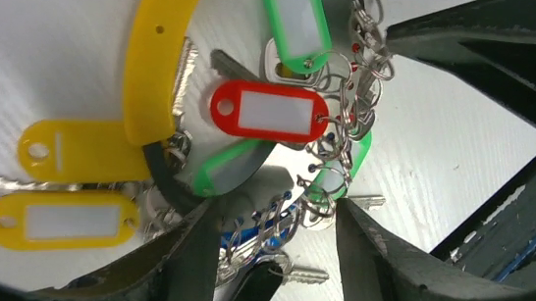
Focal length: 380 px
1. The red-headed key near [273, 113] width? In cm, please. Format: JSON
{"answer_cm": 2}
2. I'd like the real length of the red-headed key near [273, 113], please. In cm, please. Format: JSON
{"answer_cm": 5}
